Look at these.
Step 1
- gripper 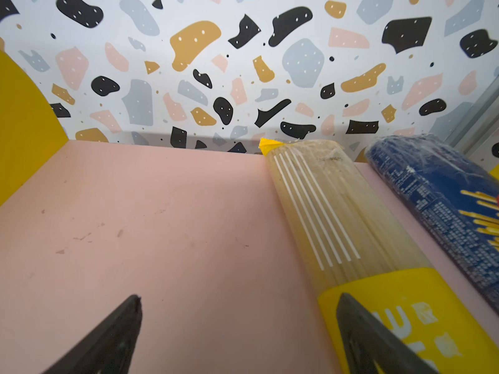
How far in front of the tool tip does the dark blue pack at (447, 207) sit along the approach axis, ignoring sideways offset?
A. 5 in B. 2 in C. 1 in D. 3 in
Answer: D
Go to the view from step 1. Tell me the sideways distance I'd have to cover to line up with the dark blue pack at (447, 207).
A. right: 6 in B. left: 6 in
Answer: A
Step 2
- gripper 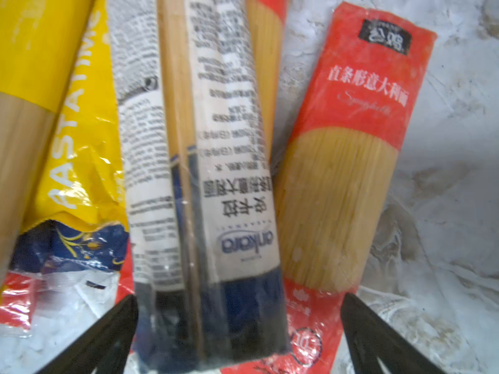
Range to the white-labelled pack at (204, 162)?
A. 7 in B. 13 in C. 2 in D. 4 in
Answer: D
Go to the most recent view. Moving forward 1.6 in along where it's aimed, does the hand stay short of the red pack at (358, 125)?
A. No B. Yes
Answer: B
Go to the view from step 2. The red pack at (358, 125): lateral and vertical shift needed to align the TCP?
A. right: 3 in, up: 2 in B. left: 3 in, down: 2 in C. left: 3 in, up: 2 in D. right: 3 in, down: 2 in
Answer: A
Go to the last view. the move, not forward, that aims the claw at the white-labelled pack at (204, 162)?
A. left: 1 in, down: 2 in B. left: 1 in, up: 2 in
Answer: B
